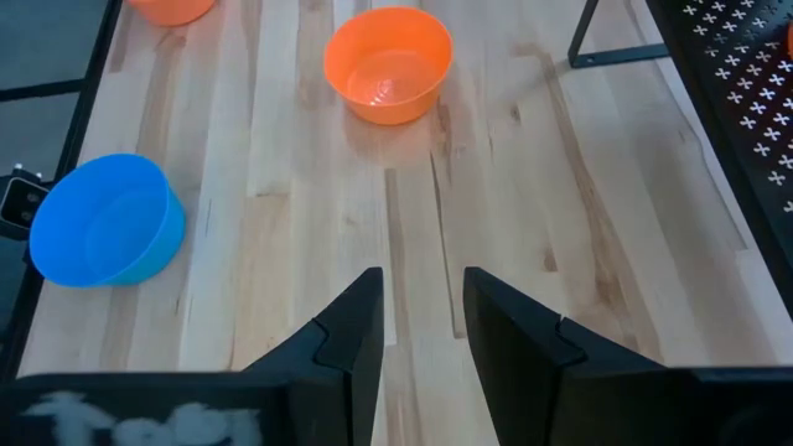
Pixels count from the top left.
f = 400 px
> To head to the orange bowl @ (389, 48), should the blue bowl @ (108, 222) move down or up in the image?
up
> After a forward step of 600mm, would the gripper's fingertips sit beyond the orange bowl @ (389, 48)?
yes
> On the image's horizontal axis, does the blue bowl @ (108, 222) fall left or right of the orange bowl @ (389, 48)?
left
